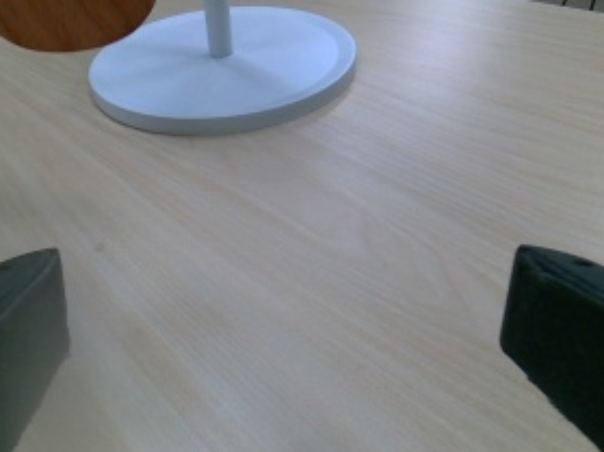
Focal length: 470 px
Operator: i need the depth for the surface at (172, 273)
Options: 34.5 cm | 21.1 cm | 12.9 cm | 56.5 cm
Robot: 21.1 cm
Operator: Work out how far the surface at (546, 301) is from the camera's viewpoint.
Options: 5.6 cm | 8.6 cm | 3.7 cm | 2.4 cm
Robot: 8.6 cm
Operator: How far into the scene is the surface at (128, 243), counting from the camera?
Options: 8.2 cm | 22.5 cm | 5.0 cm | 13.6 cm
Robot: 22.5 cm
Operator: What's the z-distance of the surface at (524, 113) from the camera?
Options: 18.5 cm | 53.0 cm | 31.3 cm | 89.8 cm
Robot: 31.3 cm
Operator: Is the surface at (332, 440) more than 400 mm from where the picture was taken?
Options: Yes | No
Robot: No
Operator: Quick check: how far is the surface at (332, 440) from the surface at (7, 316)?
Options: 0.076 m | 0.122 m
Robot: 0.122 m
